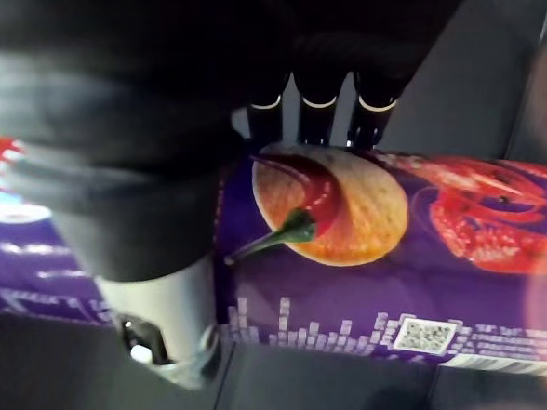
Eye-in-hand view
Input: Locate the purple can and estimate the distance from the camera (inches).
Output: (398, 260), 3.2 inches
